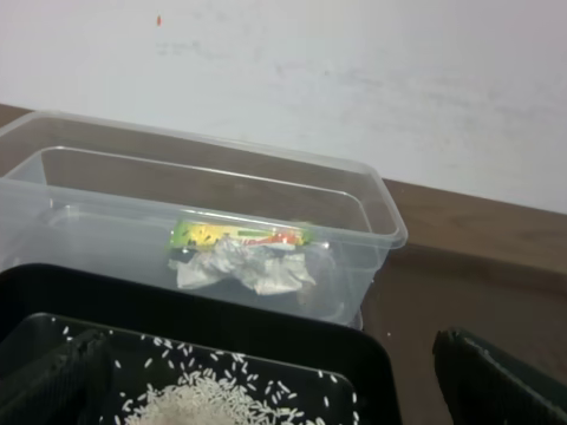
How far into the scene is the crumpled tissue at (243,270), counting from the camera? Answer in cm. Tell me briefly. From the viewpoint of this photo, the crumpled tissue at (243,270) is 29 centimeters away.
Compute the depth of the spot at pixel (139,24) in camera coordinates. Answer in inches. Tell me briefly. From where the picture was taken, the spot at pixel (139,24) is about 21 inches away.
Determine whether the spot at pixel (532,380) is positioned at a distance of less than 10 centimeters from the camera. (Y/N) Y.
